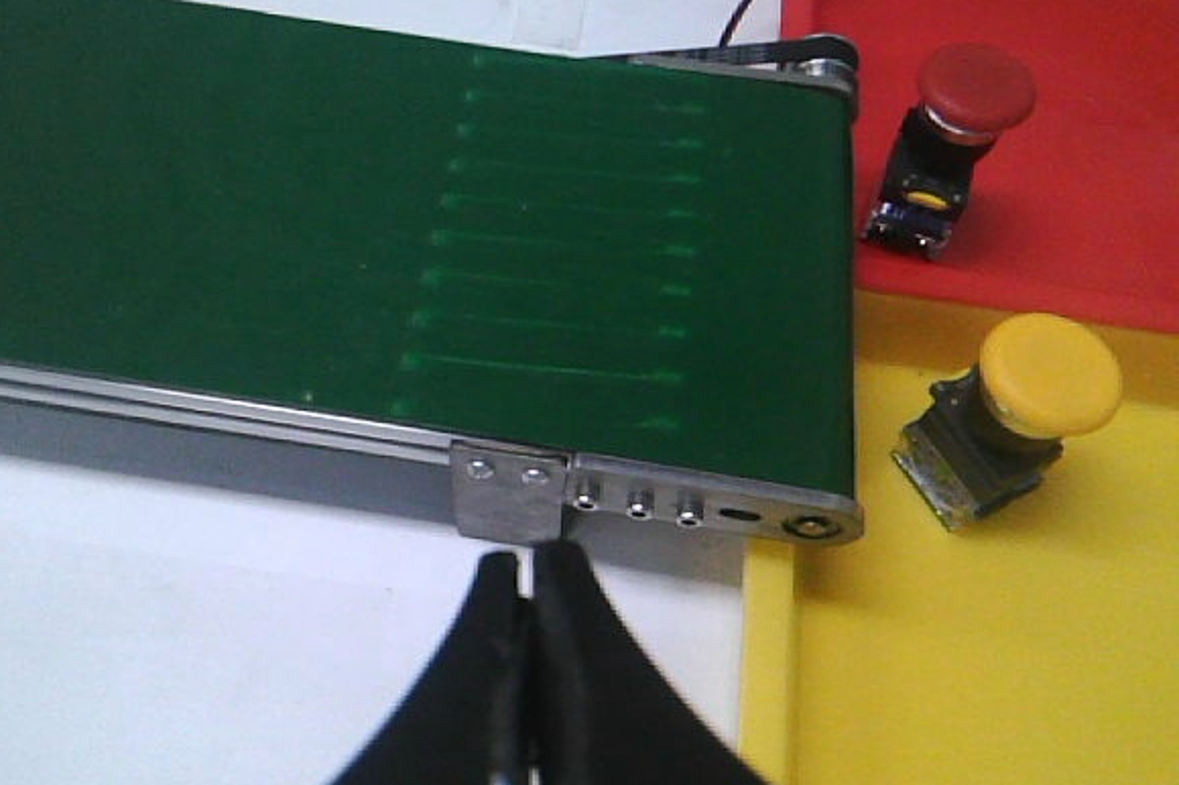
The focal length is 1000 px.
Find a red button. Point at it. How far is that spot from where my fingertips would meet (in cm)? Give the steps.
Where the fingertips would meet: pixel (547, 627), depth ≈ 11.7 cm
Red button: pixel (972, 86), depth ≈ 33.4 cm
Forward = object depth - fingertip depth = 33.4 - 11.7 = 21.7 cm
Right of the fingertips ≈ 14.6 cm
Down from the fingertips ≈ -12.0 cm
Straight-line distance = sqrt(forward^2 + right^2 + down^2) = sqrt(21.7^2 + 14.6^2 + (-12.0)^2) = 28.8 cm
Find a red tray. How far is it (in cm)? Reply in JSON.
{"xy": [1068, 228], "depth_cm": 40.1}
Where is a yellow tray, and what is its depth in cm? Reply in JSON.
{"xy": [960, 692], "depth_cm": 31.0}
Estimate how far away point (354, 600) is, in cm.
32.2
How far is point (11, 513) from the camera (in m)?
0.334
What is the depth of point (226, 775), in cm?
29.6
